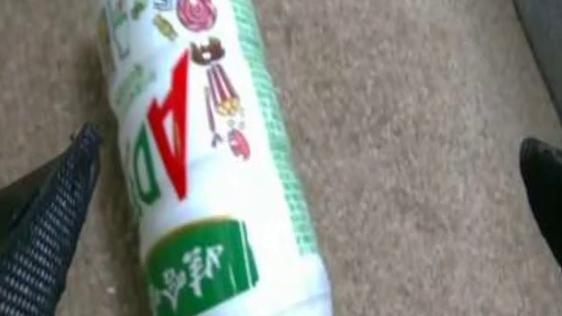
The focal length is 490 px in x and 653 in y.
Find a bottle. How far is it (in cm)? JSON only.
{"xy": [213, 183], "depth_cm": 14.3}
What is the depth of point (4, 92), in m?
0.172
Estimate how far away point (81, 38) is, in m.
0.193
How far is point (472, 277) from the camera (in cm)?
25.9
